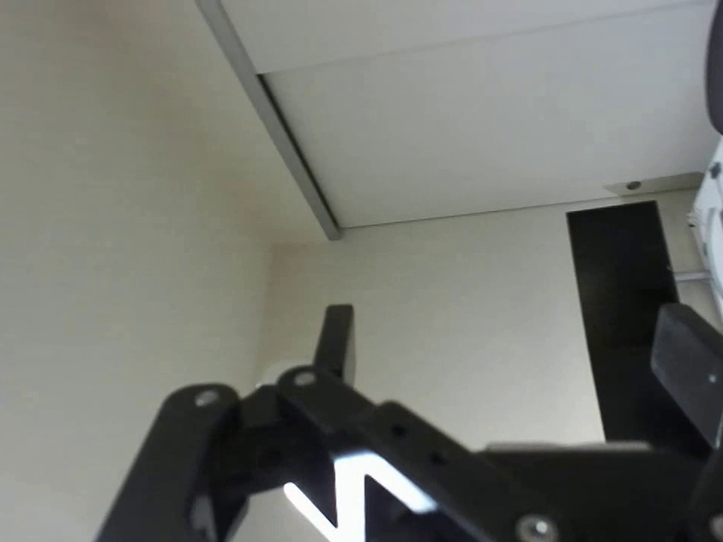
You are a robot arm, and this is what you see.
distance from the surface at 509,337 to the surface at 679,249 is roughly 87 cm
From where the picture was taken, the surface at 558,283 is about 251 cm away.
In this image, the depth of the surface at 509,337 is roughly 251 cm.
